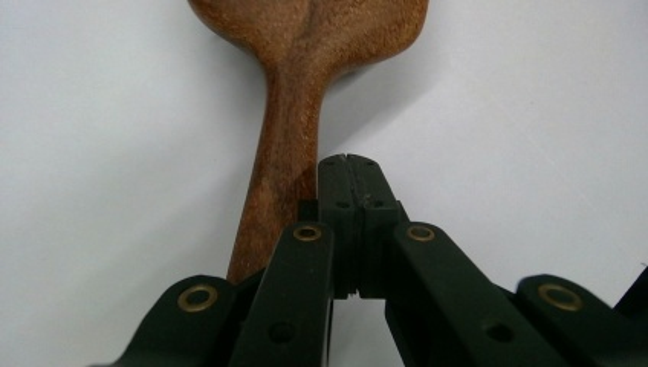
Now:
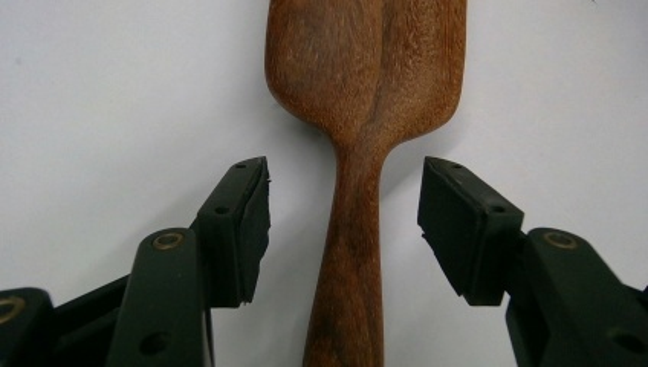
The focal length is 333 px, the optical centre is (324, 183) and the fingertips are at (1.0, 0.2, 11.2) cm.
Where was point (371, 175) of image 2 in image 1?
[305, 102]
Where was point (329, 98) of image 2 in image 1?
[253, 6]
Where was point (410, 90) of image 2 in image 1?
[357, 0]
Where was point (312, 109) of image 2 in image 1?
[234, 21]
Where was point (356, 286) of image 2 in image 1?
[279, 239]
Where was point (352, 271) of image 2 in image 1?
[275, 220]
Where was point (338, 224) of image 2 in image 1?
[262, 162]
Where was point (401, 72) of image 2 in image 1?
out of view
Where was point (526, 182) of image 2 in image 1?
[512, 132]
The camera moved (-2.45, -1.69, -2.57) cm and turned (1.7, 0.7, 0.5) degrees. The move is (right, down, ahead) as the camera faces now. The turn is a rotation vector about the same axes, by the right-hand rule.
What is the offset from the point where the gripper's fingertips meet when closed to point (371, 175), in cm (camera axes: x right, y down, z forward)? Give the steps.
Match in image 1: (305, 102)
Lens distortion: small
With the camera's turn undone = (305, 102) rotated by (-1.7, -0.7, -0.5) degrees = (300, 113)
Parallax in x = 300 − 371 = -71 px
Pixels from centre = 300 − 324 = -24 px
Depth = (focal length × move right − pixels from centre × move ahead) / parallax = (333 × (-2.45) − (-24) × (-2.57)) / (-71) = (-815.85 − 61.68) / (-71) = -877.53 / (-71) = 12.4 cm
Right of the camera = (x − centre x) × depth / focal length = (371 − 324) × 12.4 / 333 = 1.8 cm
Down from the camera = (y − centre y) × depth / focal length = (175 − 183) × 12.4 / 333 = -0.3 cm
From the fingertips = (right, down, depth) − fingertips = (1.8, -0.3, 12.4) − (1.0, 0.2, 11.2) = (0.8, -0.5, 1.2) cm
Between the fingers? maybe
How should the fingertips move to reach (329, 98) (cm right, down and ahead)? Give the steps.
Match in image 1: (253, 6)
Lens distortion: small
With the camera's turn undone = (253, 6) rotated by (-1.7, -0.7, -0.5) degrees = (248, 19)
Parallax in x = 248 − 329 = -81 px
Pixels from centre = 248 − 324 = -76 px
Depth = (focal length × move right − pixels from centre × move ahead) / parallax = (333 × (-2.45) − (-76) × (-2.57)) / (-81) = (-815.85 − 195.32) / (-81) = -1011.17 / (-81) = 12.5 cm
Right of the camera = (x − centre x) × depth / focal length = (329 − 324) × 12.5 / 333 = 0.2 cm
Down from the camera = (y − centre y) × depth / focal length = (98 − 183) × 12.5 / 333 = -3.2 cm
From the fingertips = (right, down, depth) − fingertips = (0.2, -3.2, 12.5) − (1.0, 0.2, 11.2) = (-0.8, -3.4, 1.3) cm
Between the fingers? no
